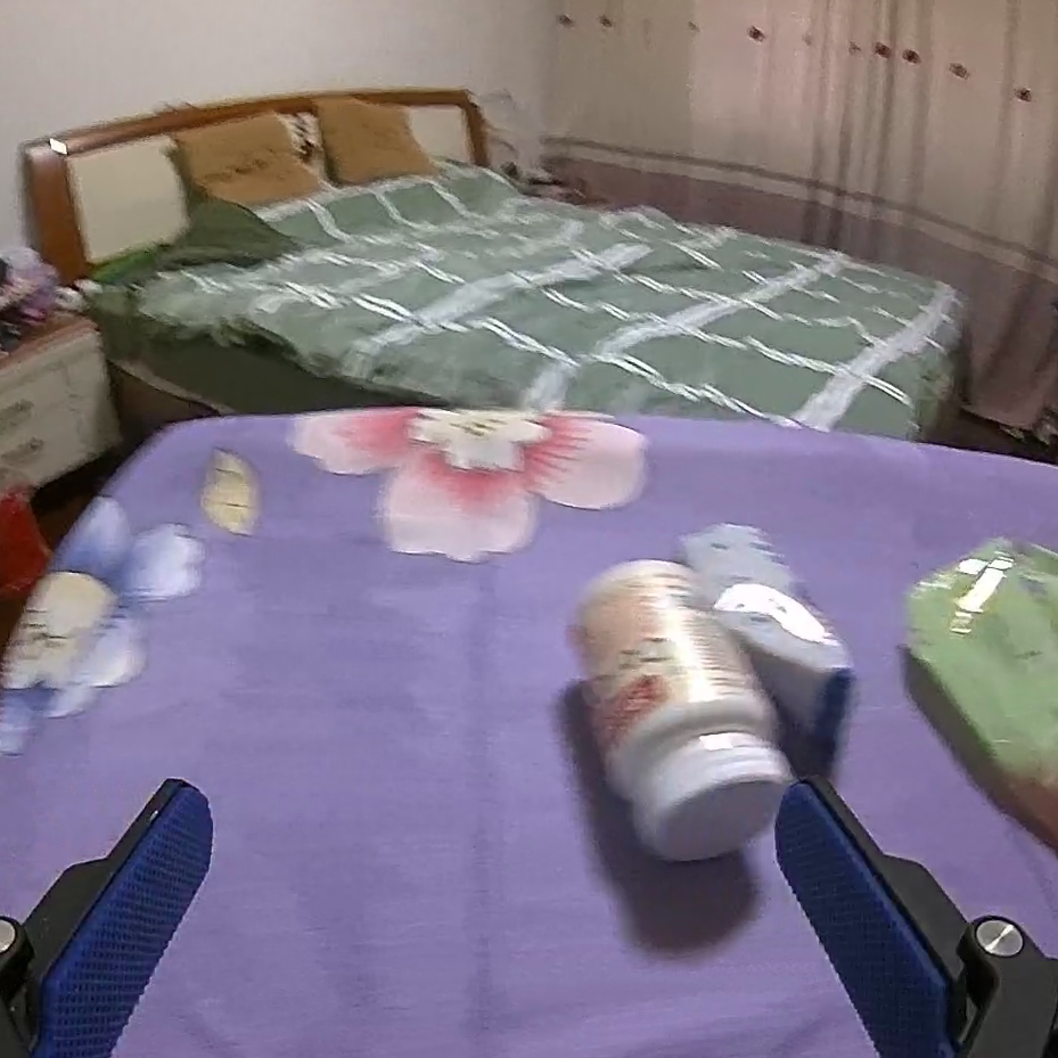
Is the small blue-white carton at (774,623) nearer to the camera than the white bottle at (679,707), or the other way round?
the white bottle
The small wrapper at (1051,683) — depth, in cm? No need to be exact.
19 cm
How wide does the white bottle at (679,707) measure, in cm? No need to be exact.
5 cm
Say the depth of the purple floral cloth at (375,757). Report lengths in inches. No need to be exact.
8 in
